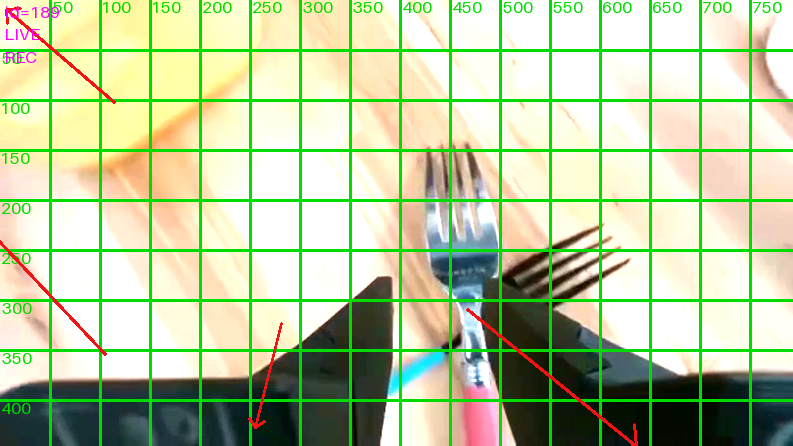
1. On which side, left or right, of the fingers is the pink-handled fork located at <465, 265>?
Right.
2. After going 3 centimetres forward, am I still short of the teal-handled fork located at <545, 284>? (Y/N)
Y.
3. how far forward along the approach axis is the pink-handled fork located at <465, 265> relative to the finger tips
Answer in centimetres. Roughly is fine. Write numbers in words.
Five centimetres.
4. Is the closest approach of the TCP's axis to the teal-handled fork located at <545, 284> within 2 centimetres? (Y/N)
N.
